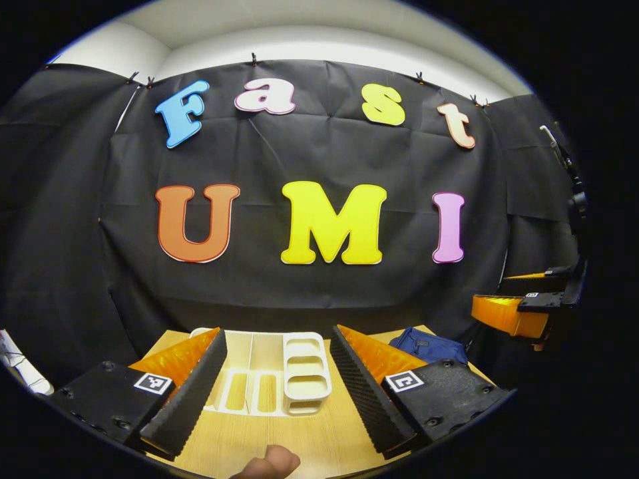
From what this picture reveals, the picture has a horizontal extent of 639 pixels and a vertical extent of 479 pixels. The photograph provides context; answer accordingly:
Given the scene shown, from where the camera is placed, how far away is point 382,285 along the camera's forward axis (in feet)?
2.634

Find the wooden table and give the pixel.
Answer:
[250, 446]

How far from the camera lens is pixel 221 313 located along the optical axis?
756mm

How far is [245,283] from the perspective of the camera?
764mm

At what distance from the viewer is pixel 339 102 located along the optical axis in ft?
2.453

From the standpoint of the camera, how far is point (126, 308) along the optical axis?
2.289 ft

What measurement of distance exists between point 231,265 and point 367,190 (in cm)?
61.7

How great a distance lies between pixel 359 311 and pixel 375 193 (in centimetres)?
52.5

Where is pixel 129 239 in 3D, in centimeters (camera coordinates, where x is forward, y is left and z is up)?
(68.5, 87.2, 0.5)

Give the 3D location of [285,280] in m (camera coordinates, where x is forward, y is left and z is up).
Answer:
(0.774, 0.126, -0.176)

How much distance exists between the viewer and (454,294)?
0.691 meters

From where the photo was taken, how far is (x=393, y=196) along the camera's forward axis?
79.7 cm

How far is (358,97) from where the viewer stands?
0.748 metres

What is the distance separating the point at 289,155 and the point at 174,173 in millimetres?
504

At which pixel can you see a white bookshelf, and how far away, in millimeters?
[270,372], 494 millimeters
